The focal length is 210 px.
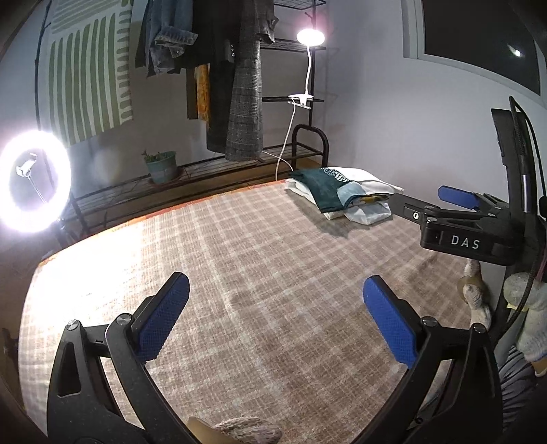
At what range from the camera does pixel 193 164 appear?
1057 mm

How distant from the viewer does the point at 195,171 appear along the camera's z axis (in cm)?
96.4

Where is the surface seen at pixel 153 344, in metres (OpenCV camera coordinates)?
(-0.046, 0.049, 0.061)

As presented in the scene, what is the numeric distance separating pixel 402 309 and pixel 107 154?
5.247 feet

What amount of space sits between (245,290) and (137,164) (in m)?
1.356

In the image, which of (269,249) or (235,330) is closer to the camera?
(235,330)

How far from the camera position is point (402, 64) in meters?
0.824

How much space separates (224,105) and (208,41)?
29.5 cm

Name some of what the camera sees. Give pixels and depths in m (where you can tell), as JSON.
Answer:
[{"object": "ring light", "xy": [32, 181]}, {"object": "checked bed cover", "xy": [259, 272], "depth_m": 0.349}]

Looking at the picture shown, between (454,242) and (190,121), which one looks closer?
(454,242)

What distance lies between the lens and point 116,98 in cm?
57.2

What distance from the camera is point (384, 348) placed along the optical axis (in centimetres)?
22.5

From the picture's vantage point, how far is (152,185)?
85.6 cm

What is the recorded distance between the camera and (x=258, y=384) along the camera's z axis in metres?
0.196

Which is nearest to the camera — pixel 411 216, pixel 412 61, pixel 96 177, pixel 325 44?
pixel 411 216

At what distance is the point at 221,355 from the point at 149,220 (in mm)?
389

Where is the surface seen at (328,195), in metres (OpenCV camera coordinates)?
(0.131, -0.053, 0.497)

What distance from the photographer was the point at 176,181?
2.864 ft
